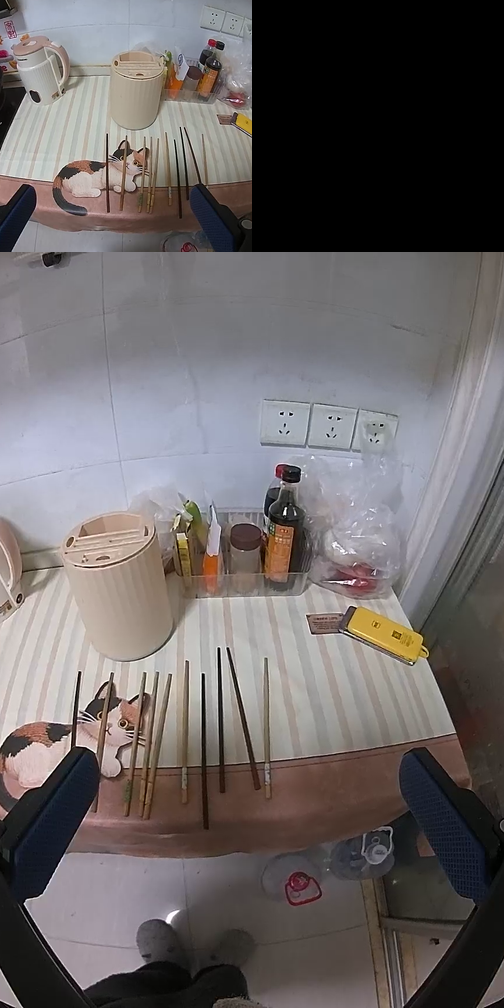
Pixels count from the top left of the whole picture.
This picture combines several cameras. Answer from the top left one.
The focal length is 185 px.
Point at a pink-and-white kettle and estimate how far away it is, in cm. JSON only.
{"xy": [43, 71], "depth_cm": 56.2}
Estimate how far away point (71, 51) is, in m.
0.675
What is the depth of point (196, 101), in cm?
64.9
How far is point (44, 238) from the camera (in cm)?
101.6
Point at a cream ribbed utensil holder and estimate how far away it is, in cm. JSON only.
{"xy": [137, 94], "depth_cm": 46.2}
